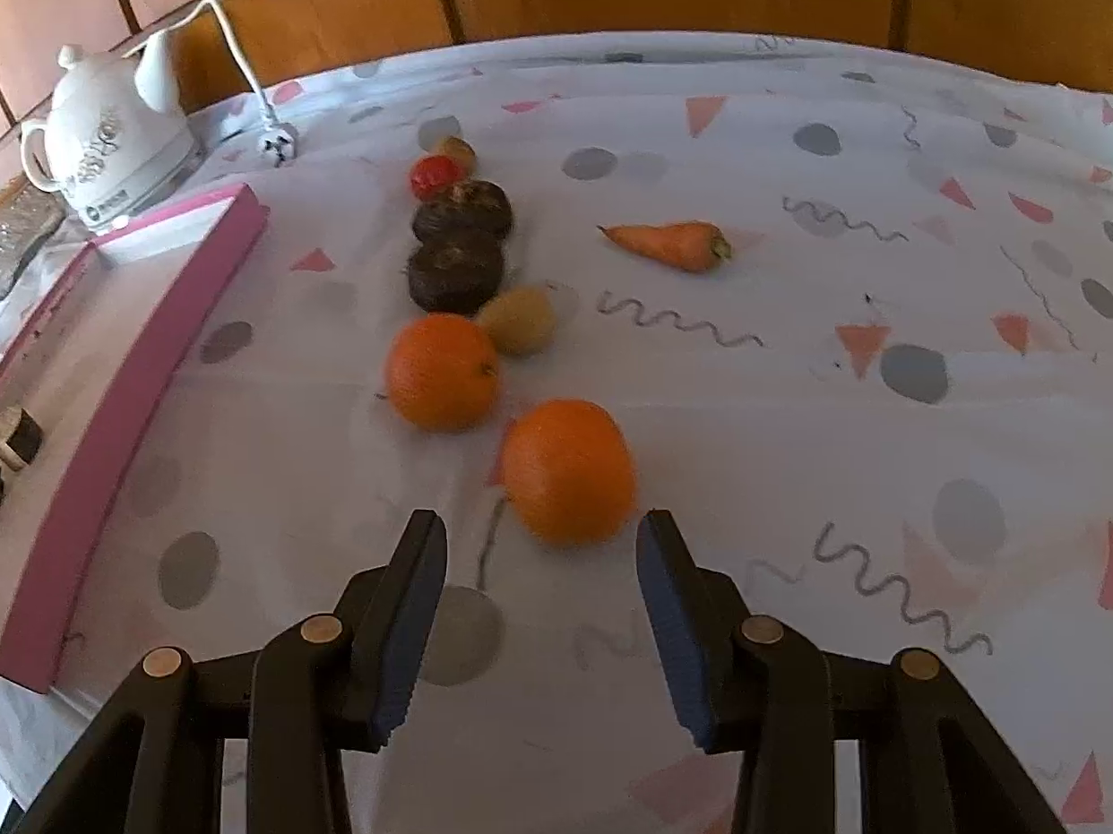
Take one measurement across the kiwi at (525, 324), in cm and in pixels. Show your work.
Actual span ≈ 2.5 cm
Endpoints: (502, 293), (543, 348)
Apparent span = √((543 - 502)² + (348 - 293)²) = 69 px
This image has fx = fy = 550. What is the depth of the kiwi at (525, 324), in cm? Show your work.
Depth = focal length × actual span / apparent span = 550 × 2.5 / 69 = 19.9 cm
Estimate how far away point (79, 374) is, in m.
0.249
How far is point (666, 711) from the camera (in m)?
0.117
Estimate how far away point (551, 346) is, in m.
0.209
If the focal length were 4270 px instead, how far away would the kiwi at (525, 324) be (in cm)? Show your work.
Depth = focal length × actual span / apparent span = 4270 × 2.5 / 69 = 154.7 cm
